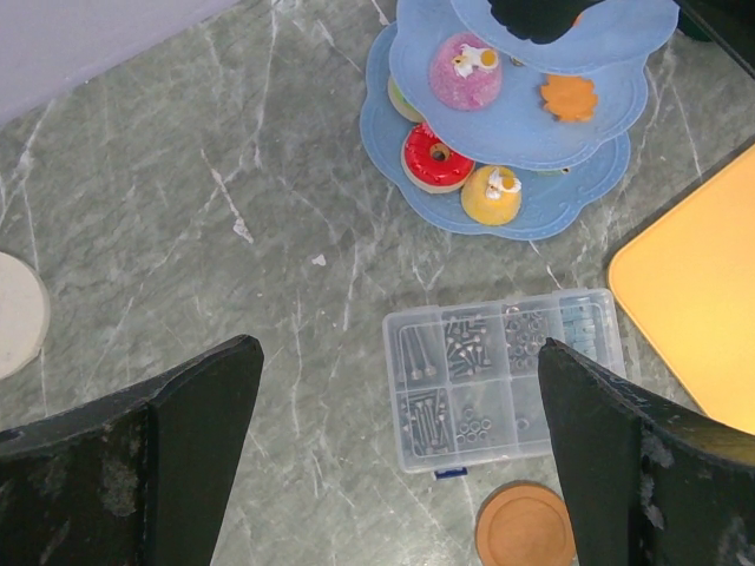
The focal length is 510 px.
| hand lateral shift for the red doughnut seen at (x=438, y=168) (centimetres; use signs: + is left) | -2.2 |
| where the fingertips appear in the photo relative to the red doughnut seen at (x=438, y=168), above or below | below |
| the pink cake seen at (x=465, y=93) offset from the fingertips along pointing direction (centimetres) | 26.5 |
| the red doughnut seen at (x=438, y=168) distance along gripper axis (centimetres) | 29.2 |
